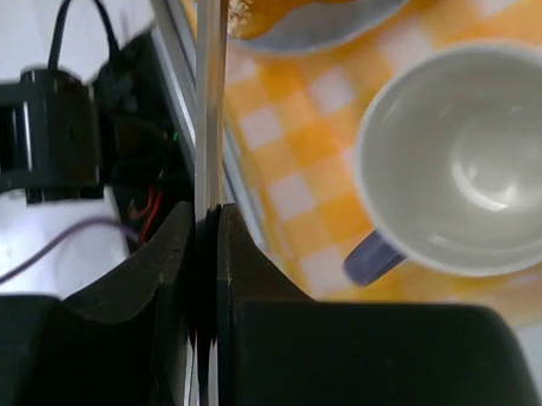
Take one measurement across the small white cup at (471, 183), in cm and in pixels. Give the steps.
Real span ~ 8.0 cm
Edge pixels: (471, 44), (471, 275)
Span in pixels = 275 - 44 = 231 px
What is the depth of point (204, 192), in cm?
13.2
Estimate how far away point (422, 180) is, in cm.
21.1
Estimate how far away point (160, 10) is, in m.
0.40
